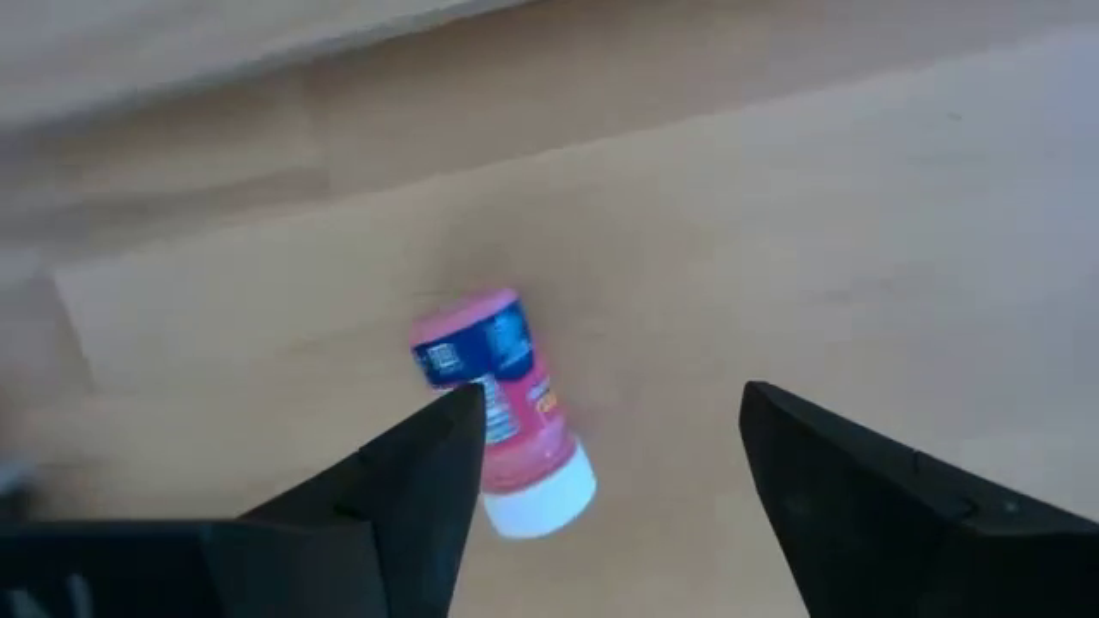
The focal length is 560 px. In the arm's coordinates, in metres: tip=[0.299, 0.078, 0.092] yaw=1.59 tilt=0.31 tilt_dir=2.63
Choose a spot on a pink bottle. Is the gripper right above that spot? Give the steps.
Pink bottle: at (503, 409)
Spot straight below the gripper: (542, 345)
Offset right in the image ≈ -0.016 m
Offset up in the image ≈ -0.016 m
Image right, in the arm's axes = (cos(yaw), sin(yaw)) = (cos(1.59), sin(1.59)) = (-0.019, 1.000)
Image up, in the arm's axes = (-sin(yaw), cos(yaw)) = (-1.000, -0.019)
Move = offset right × image right + offset up × image up = -0.016 × (-0.019, 1.000) + (-0.016) × (-1.000, -0.019) = (0.016, -0.016) m
New position = tip + move = (0.299, 0.078) + (0.016, -0.016) = (0.315, 0.062) m
Length of the move = √(0.016² + (-0.016)²) = 0.023 m
Lined up (within 0.02 m)? 0.023 ≥ 0.02, so no
